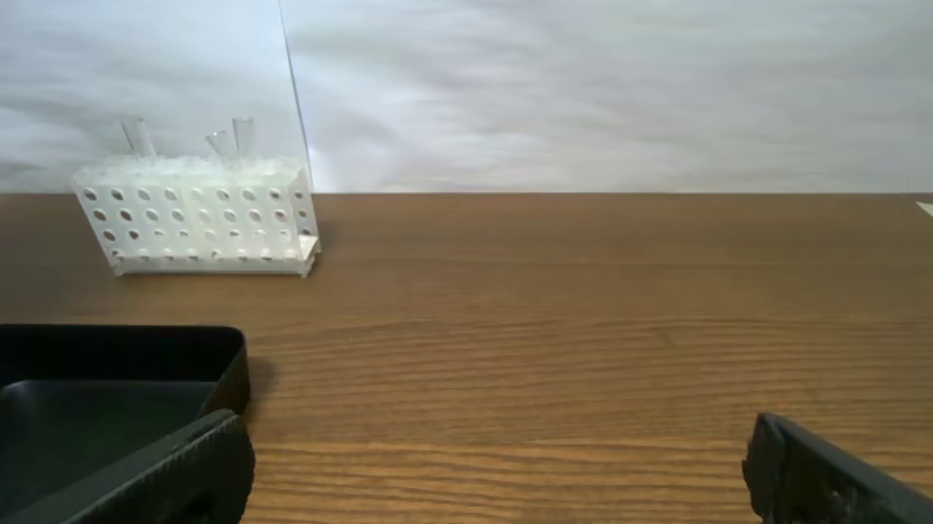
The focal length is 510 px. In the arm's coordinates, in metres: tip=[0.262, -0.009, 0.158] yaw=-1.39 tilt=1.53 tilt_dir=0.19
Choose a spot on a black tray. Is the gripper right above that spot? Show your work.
Black tray: at (104, 385)
Going straight down, the gripper lands: below the image
Gap right in the image ≈ -0.270 m
Gap up in the image ≈ 0.187 m
Image right, in the arm's axes = (cos(yaw), sin(yaw)) = (cos(-1.39), sin(-1.39)) = (0.180, -0.984)
Image up, in the arm's axes = (-sin(yaw), cos(yaw)) = (0.984, 0.180)
Move = gap right × image right + gap up × image up = -0.270 × (0.180, -0.984) + 0.187 × (0.984, 0.180) = (0.135, 0.299) m
New position = tip + move = (0.262, -0.009) + (0.135, 0.299) = (0.397, 0.290) m
Length of the move = √(0.135² + 0.299²) = 0.328 m
Lined up (within 0.02 m)? 0.328 ≥ 0.02, so no
